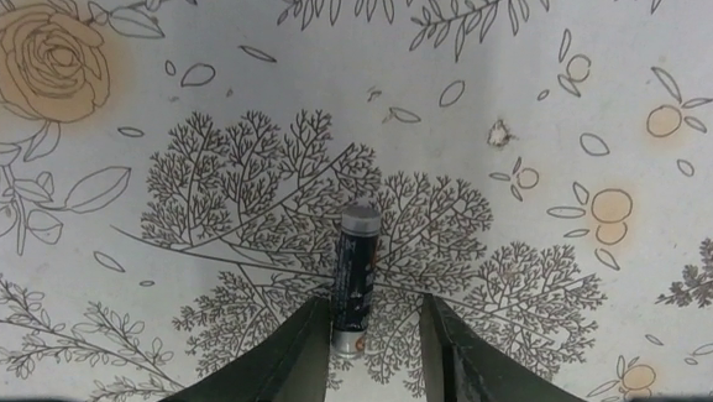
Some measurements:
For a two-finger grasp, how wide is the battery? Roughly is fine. I'd estimate 11 mm.
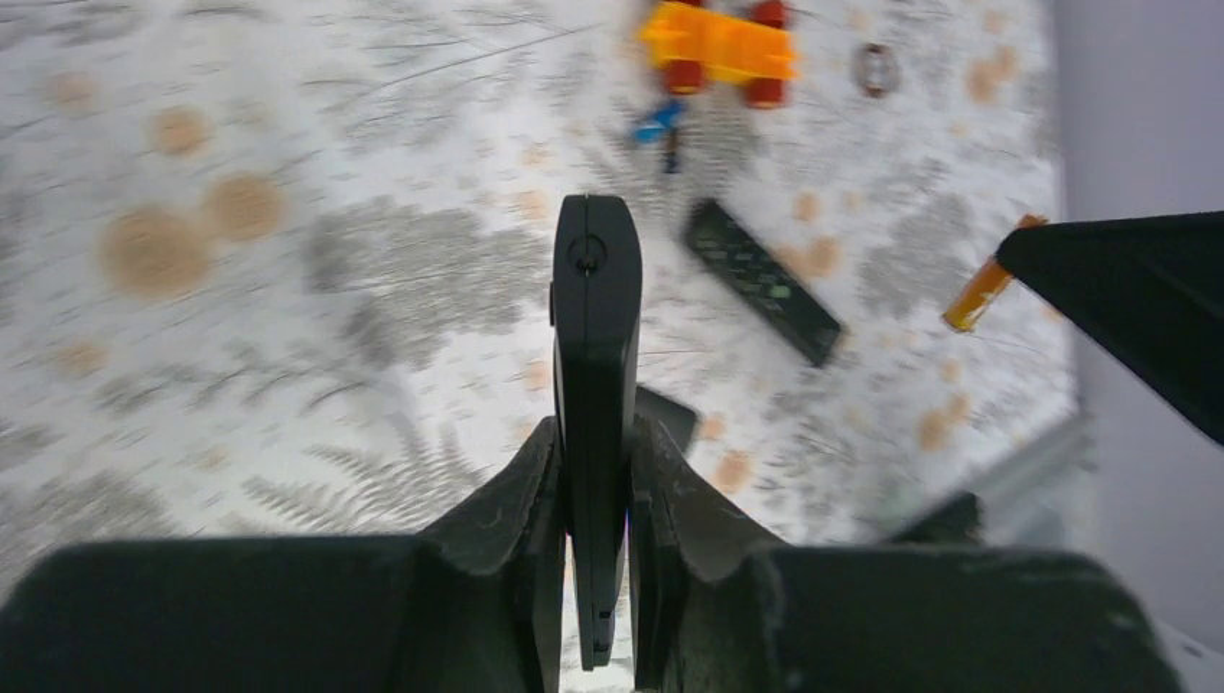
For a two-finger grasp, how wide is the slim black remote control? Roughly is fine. I'd estimate 35 mm.
